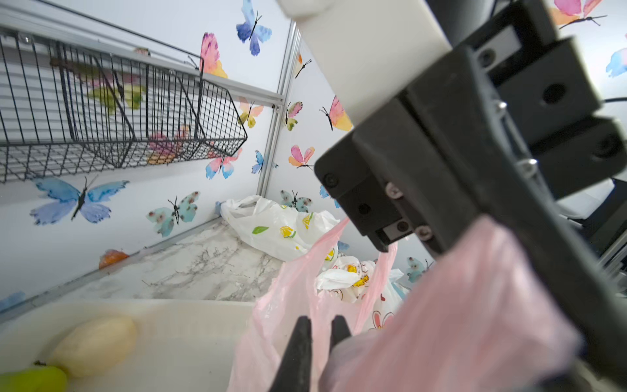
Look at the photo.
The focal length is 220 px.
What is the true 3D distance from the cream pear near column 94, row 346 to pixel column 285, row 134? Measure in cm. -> 72.4
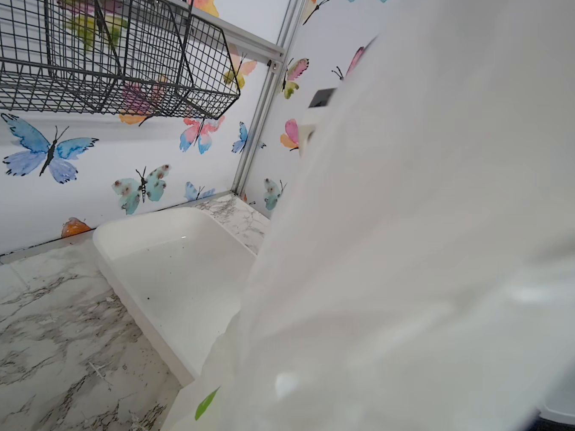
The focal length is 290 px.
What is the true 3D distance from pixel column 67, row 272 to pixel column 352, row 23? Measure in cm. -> 80.3
